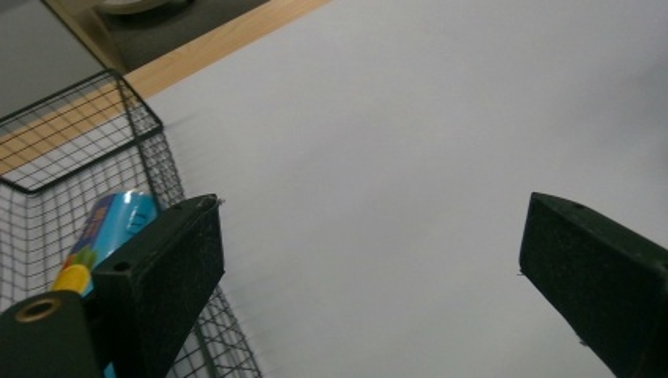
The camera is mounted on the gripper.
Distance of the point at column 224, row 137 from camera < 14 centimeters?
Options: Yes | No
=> No
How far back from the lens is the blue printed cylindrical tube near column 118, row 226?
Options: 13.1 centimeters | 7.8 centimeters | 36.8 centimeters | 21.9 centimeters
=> 21.9 centimeters
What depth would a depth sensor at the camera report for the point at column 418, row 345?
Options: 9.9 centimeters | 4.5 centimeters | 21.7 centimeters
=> 21.7 centimeters
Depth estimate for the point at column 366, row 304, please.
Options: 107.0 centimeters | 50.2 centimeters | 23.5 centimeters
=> 23.5 centimeters
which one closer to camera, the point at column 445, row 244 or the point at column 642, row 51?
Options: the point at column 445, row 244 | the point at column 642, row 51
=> the point at column 445, row 244
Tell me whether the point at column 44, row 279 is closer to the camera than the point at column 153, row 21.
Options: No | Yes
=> Yes
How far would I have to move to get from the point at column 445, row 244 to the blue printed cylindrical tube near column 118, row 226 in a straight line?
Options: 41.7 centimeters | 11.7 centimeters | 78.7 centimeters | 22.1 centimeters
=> 22.1 centimeters
